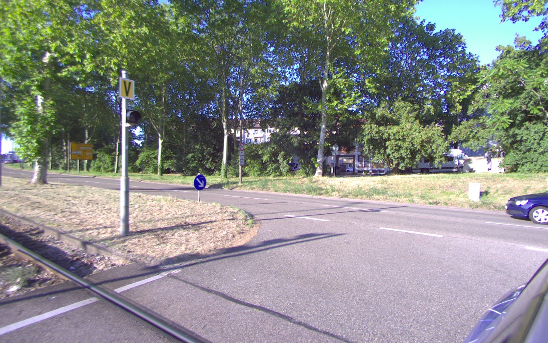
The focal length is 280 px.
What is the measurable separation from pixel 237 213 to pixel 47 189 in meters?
11.3

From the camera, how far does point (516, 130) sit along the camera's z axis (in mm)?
20556

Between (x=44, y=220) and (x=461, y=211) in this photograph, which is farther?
(x=461, y=211)

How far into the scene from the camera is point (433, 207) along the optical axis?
41.8 feet

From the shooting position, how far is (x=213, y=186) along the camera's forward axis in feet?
72.5

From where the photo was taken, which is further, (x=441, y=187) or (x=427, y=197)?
(x=441, y=187)

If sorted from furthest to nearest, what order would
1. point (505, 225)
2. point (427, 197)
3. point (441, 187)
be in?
1. point (441, 187)
2. point (427, 197)
3. point (505, 225)

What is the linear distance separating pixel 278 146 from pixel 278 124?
2.08 m

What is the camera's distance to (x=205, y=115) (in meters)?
42.2

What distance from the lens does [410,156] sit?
23397mm

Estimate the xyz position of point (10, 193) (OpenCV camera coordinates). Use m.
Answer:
(-11.15, 1.03, 12.18)

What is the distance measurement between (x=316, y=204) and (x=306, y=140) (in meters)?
16.2

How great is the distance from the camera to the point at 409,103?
24.6m

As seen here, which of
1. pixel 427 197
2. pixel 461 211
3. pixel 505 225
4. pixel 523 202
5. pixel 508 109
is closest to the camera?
pixel 505 225

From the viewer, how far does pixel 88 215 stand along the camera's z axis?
7.94 meters

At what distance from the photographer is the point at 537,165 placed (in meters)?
20.0

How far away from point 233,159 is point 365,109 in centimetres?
1859

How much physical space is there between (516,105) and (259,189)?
18774 millimetres

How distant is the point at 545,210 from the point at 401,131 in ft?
44.1

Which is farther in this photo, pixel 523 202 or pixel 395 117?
pixel 395 117

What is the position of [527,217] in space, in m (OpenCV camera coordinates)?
(9.35, 1.73, 10.32)

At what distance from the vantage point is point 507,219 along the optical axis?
32.8ft

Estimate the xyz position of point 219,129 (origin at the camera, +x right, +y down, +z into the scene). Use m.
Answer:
(-7.20, -5.27, 39.74)
